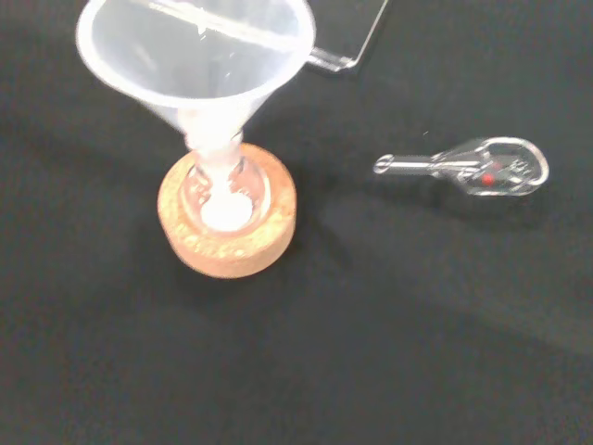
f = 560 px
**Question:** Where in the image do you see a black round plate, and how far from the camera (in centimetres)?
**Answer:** I can't find the black round plate in this picture.

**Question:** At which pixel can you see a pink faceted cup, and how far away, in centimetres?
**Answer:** There isn't a pink faceted cup in this view.

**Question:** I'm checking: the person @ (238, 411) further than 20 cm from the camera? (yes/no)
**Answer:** No person in view, so I can't say.

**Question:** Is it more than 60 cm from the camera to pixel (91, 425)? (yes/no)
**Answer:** no

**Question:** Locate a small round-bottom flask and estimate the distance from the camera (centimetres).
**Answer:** (221, 189), 31.0 cm

